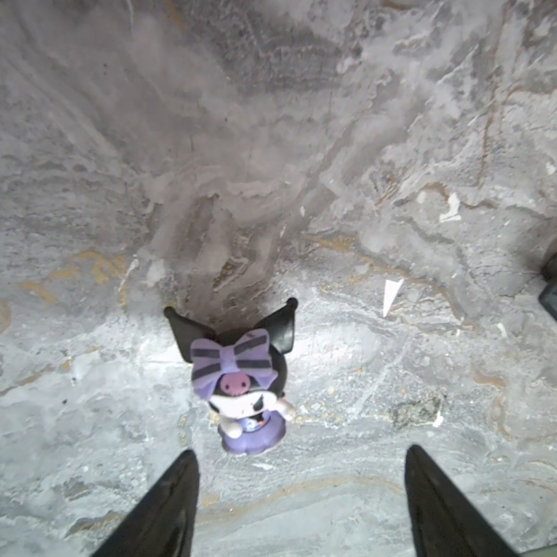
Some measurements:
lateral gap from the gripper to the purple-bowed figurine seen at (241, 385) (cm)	left by 2.2
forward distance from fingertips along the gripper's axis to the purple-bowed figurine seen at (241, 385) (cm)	2.4
